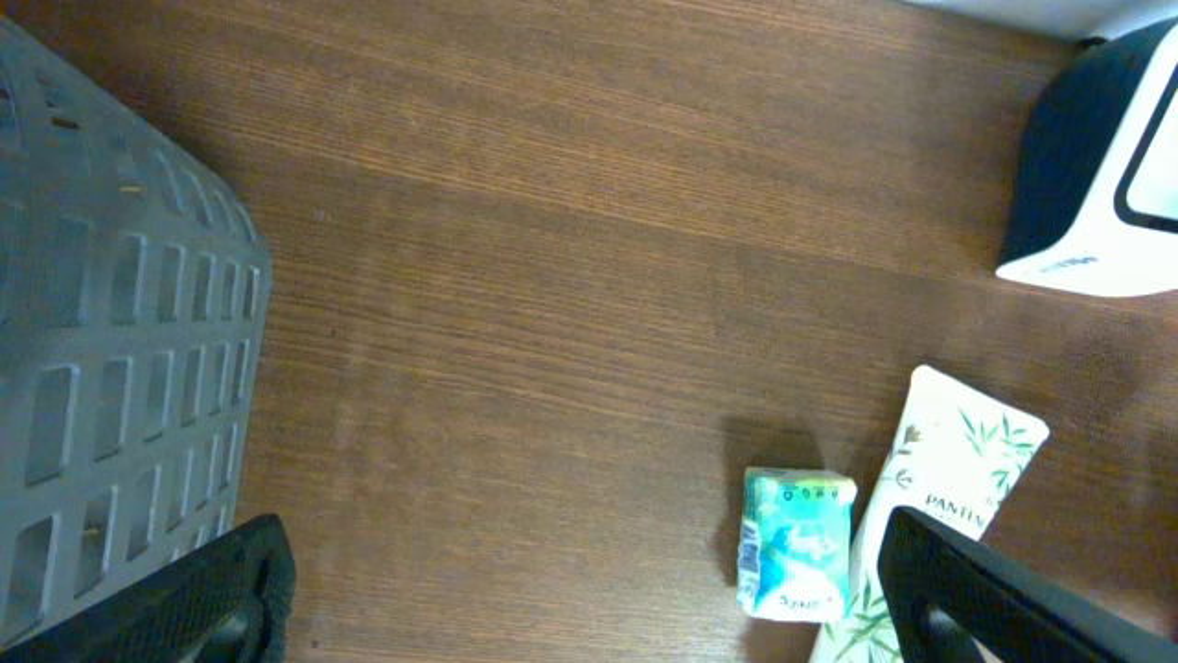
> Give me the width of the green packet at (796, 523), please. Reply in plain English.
The physical width of the green packet at (796, 523) comes out to 5.3cm.
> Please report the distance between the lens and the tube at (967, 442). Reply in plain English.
The tube at (967, 442) lies at roughly 31.0cm from the camera.
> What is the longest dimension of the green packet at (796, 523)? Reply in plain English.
Tip to tip, the green packet at (796, 523) measures about 7.5cm.
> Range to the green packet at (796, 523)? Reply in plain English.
In camera coordinates, the green packet at (796, 523) has a depth of 29.8cm.
